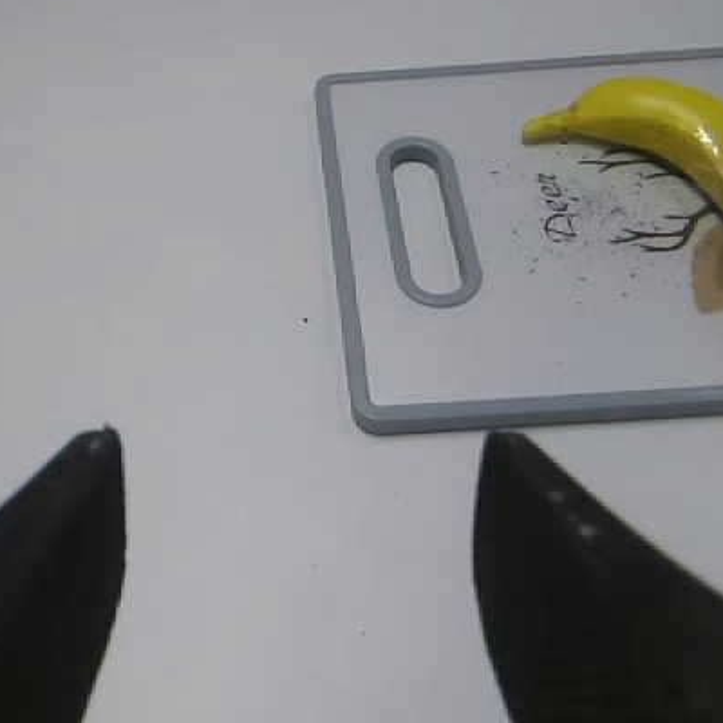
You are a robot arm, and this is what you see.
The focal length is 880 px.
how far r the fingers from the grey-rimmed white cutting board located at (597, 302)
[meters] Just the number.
0.311
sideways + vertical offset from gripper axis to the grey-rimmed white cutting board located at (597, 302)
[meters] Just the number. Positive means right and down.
[0.136, 0.084]
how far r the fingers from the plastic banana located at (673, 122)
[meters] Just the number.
0.376
